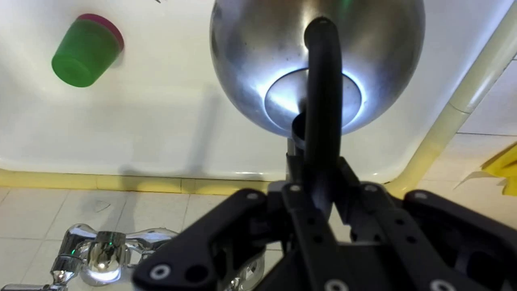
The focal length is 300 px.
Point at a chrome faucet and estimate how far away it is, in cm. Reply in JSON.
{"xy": [105, 258], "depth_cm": 35.0}
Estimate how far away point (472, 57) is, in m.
0.30
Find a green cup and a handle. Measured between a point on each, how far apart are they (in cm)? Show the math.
Green cup: at (83, 52), depth ≈ 42.3 cm
Handle: at (323, 96), depth ≈ 14.6 cm
Gap in the image plane ≈ 30.5 cm
Depth gap = 42.3 - 14.6 = 27.7 cm
Distance = √(gap in the image plane² + depth gap²) = √(30.5² + 27.7²) = 41.2 cm
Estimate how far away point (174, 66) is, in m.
0.51
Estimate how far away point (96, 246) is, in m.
0.36
